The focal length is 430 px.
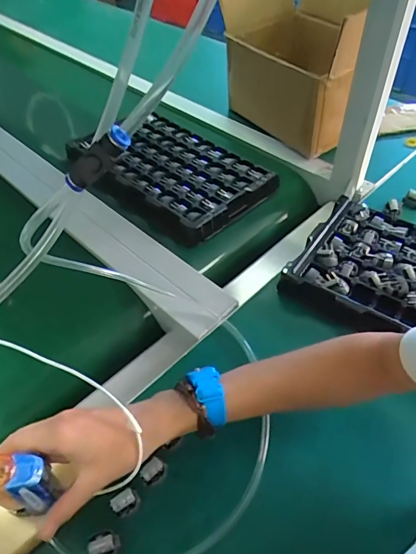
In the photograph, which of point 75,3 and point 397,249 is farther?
point 75,3

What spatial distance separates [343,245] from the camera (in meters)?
0.60

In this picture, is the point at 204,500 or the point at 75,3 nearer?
the point at 204,500

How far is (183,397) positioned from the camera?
39.5 cm

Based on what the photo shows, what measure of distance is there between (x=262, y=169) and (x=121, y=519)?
22.29 inches

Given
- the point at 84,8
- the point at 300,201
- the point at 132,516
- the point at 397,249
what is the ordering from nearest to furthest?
the point at 132,516 → the point at 397,249 → the point at 300,201 → the point at 84,8

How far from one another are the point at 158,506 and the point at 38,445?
0.14 metres

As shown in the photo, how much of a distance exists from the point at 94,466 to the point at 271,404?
0.17m

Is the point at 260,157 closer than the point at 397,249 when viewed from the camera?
No

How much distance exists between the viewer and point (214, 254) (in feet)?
2.79

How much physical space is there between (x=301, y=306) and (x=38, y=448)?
0.35 m

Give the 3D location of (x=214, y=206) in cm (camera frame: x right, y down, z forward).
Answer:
(1.1, -11.1, 68.0)

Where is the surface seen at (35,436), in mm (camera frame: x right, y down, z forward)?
(-145, 135, 361)

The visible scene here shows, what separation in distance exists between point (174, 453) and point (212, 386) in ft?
0.32

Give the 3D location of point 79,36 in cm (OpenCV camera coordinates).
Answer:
(-41.4, -77.6, 138.0)

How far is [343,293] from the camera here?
1.786 feet

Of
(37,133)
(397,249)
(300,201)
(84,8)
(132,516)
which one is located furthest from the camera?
(37,133)

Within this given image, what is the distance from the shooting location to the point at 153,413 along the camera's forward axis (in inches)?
15.42

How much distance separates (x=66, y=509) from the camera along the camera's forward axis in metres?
0.36

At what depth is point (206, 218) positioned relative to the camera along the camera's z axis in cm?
65.0

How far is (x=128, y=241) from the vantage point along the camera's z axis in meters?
0.66

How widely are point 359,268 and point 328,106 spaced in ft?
1.02

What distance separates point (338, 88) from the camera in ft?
2.16
